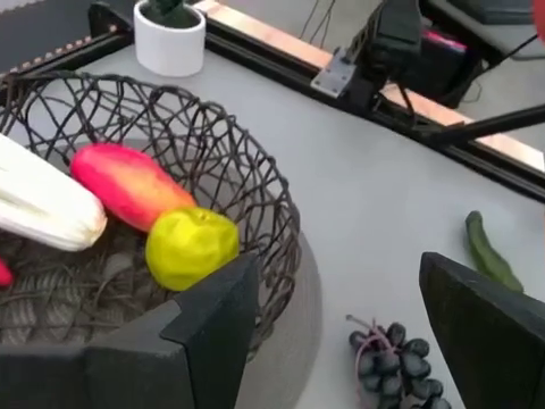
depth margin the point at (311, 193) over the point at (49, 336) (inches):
6.6
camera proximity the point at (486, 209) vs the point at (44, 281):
point at (44, 281)
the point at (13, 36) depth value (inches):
79.8
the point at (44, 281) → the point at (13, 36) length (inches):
88.7
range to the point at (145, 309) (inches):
12.8
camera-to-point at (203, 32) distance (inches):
22.0
